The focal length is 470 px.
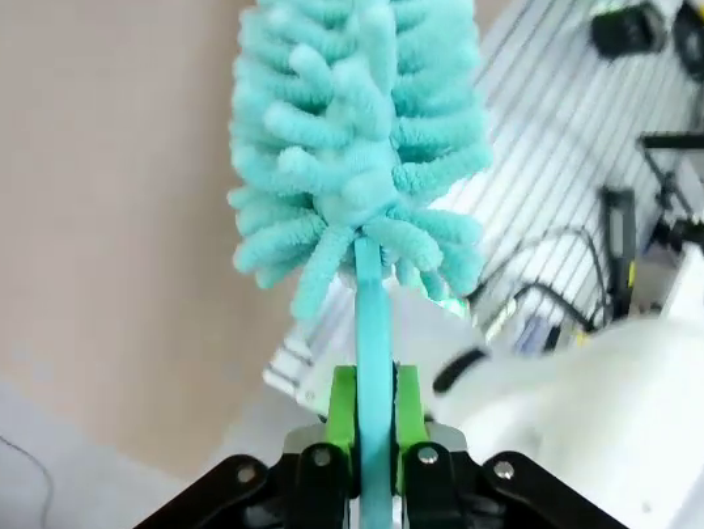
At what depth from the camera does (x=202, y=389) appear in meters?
0.374

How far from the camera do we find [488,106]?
1.891 ft

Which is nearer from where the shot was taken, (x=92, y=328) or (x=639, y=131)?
(x=92, y=328)

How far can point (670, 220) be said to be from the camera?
0.704 metres

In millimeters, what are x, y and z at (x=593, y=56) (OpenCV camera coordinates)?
(379, -324, 628)

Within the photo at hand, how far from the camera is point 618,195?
64.6cm

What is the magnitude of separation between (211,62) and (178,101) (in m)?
0.039

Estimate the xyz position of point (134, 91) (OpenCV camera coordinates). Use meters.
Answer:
(-0.163, -0.130, 0.314)

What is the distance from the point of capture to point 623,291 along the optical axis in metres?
0.685

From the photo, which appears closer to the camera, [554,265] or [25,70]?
[25,70]

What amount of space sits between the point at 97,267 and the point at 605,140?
0.709 m

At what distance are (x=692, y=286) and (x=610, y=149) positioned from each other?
0.264 meters

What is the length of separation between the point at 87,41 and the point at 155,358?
0.840ft

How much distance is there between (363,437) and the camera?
0.118 m

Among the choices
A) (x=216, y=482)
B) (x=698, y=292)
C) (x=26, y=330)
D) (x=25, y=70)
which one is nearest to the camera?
(x=216, y=482)

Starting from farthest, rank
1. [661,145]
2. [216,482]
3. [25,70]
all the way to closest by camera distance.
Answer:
[661,145] → [25,70] → [216,482]

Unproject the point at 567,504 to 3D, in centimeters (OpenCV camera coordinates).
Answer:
(4.4, 4.9, 8.2)

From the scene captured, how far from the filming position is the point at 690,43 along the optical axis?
2.287ft

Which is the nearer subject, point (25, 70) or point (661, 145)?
point (25, 70)

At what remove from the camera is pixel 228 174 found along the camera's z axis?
0.351 metres

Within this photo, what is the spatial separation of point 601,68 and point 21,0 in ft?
2.493

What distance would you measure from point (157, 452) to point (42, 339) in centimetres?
13.9

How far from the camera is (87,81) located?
0.299 meters
